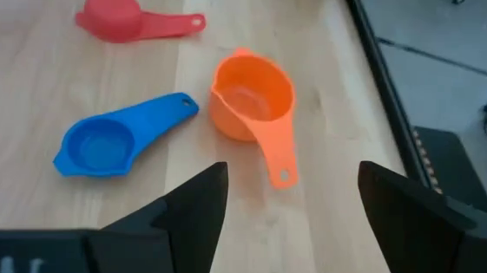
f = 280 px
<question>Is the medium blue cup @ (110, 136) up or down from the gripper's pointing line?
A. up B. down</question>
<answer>B</answer>
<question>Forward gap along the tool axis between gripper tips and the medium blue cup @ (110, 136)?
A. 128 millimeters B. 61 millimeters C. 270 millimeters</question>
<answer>A</answer>
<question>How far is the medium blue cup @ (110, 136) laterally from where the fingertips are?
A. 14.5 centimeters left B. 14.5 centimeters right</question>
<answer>A</answer>
